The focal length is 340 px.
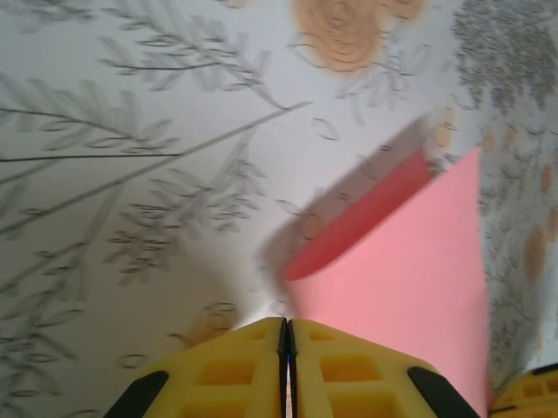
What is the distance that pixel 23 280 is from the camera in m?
0.071

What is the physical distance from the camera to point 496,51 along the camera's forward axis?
190 millimetres

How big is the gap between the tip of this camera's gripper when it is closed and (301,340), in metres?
0.020

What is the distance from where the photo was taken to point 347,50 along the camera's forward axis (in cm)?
12.3

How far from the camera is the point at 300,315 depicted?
115mm

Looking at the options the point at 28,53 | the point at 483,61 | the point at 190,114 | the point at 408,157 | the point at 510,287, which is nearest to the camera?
the point at 28,53

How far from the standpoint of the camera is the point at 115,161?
0.080 metres

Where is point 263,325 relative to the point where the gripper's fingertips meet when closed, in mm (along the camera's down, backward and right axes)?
(-6, 11, -6)

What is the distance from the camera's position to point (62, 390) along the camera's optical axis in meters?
0.076

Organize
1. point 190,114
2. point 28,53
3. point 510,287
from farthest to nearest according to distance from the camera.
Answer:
point 510,287 > point 190,114 > point 28,53

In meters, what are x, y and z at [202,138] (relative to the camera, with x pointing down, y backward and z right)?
(-0.019, -0.092, -0.022)

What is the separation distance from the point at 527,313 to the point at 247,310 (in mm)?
226

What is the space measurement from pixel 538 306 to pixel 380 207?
0.194 meters

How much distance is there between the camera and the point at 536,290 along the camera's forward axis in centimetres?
24.0

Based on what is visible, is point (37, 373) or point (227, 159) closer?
point (37, 373)

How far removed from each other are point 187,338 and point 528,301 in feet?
0.798

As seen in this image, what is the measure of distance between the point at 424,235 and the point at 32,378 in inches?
5.59

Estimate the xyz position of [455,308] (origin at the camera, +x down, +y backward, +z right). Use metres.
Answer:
(0.051, -0.172, 0.089)

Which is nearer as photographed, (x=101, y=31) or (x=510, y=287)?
(x=101, y=31)

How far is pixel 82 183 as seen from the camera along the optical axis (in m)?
0.076

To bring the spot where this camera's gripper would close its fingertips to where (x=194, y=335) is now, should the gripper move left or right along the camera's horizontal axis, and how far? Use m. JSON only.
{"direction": "left", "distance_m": 0.026}

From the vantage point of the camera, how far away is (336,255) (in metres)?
0.123

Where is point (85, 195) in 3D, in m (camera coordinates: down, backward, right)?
(-0.003, -0.077, -0.045)

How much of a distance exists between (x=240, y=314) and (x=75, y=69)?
2.99 inches

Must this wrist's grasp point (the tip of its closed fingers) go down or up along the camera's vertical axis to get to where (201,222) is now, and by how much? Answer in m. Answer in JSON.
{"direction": "up", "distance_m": 0.031}

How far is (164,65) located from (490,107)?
180mm

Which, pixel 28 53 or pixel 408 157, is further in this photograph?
pixel 408 157
